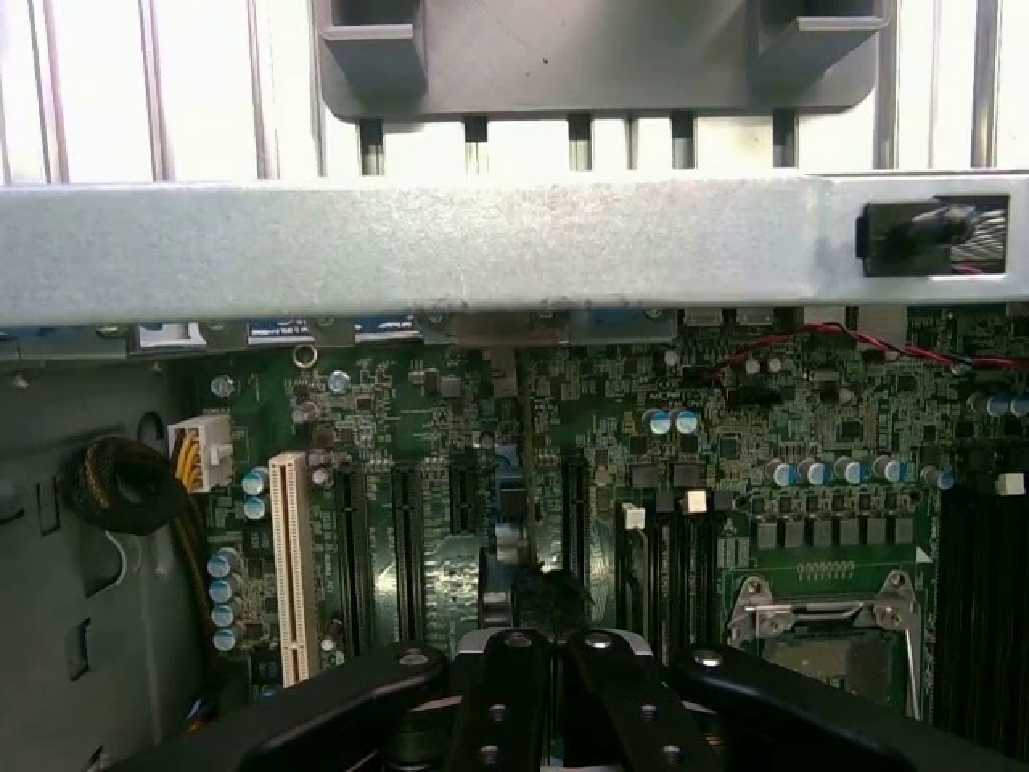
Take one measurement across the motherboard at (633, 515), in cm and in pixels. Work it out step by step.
Physical size ≈ 27.3 cm
Opposite edges: (207, 518), (939, 513)
Size in pixels = sqrt((939 - 207)^2 + (518 - 513)^2) = 732 px
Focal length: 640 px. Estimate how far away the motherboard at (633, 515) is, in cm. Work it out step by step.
Depth = focal length * physical size / size in pixels = 640 * 27.3 / 732 = 23.9 cm
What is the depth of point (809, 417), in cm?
23.3
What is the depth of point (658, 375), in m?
0.230
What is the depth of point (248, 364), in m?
0.225
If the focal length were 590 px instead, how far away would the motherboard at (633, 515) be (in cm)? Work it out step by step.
Depth = focal length * physical size / size in pixels = 590 * 27.3 / 732 = 22.0 cm
